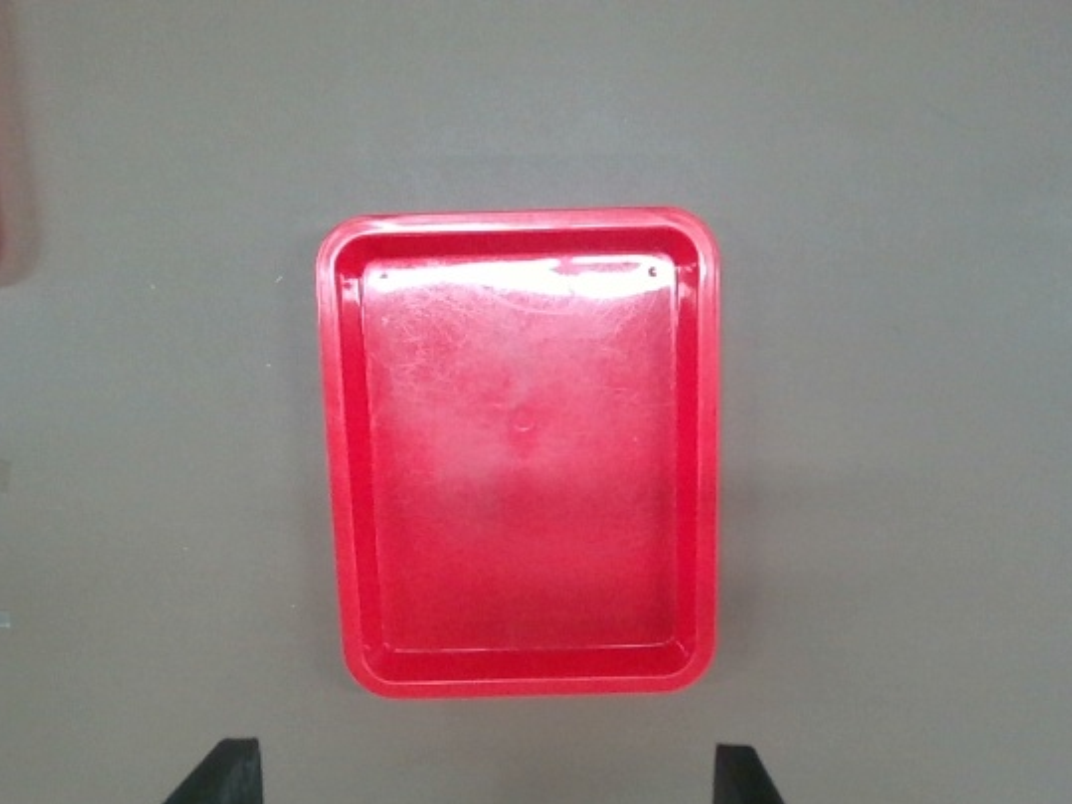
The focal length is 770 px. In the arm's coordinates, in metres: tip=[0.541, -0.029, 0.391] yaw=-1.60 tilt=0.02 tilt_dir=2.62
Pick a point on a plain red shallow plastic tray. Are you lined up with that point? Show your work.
Plain red shallow plastic tray: at (522, 359)
Where the gripper would land: (531, 488)
Error right in the picture ~ -0.006 m
Error up in the picture ~ 0.093 m
Picture right, in the arm's axes = (cos(yaw), sin(yaw)) = (cos(-1.60), sin(-1.60)) = (-0.029, -1.000)
Picture up, in the arm's axes = (-sin(yaw), cos(yaw)) = (1.000, -0.029)
Move = error right * picture right + error up * picture up = -0.006 * (-0.029, -1.000) + 0.093 * (1.000, -0.029) = (0.093, 0.003) m
Target = tip + move = (0.541, -0.029) + (0.093, 0.003) = (0.634, -0.026) m
Distance to move = sqrt(0.093**2 + 0.003**2) = 0.093 m
Lined up (within 0.02 m)? 0.093 >= 0.02, so no
